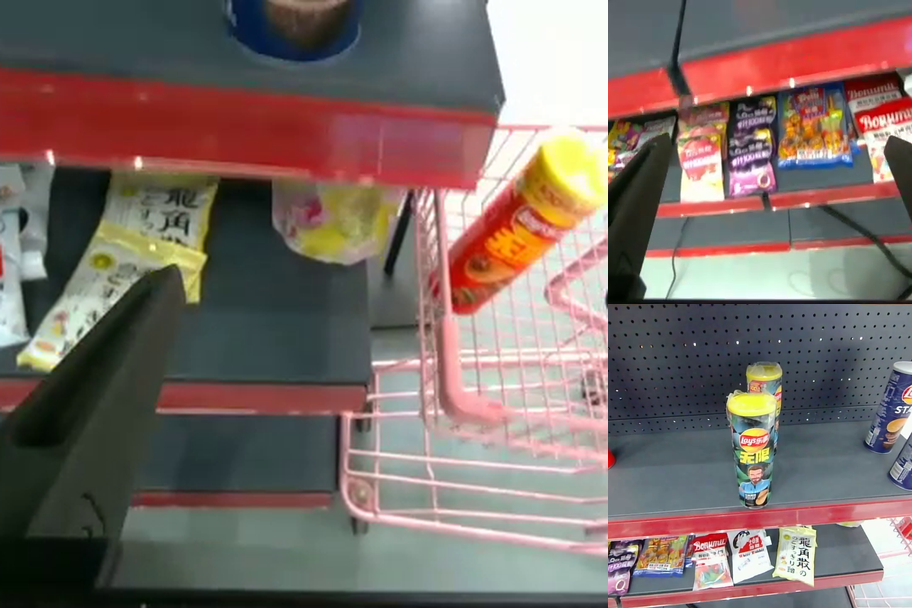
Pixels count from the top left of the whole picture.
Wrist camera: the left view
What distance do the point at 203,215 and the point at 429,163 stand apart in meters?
0.463

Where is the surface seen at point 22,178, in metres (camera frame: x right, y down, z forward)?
(-0.320, -0.144, 0.667)

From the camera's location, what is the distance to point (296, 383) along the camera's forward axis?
0.633 meters

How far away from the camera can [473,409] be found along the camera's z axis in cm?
40.2

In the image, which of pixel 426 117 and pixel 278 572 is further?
pixel 278 572

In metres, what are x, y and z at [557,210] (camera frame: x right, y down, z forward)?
(0.193, -0.071, 0.408)

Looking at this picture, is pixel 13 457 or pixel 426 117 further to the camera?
pixel 426 117

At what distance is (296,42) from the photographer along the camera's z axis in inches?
9.52

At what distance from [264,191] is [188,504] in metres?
0.560

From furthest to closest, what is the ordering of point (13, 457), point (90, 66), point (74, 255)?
point (74, 255), point (90, 66), point (13, 457)

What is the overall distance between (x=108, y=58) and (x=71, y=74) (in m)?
0.018

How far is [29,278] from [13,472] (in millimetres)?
636

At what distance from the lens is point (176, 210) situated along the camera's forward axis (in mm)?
696

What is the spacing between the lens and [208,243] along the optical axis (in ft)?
2.293

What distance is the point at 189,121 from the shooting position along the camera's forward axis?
0.259m

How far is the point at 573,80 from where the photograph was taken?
5.470 ft

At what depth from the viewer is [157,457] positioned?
0.972m

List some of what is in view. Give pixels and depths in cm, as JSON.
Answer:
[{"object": "orange-red chip canister", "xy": [522, 223], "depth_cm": 43.6}]
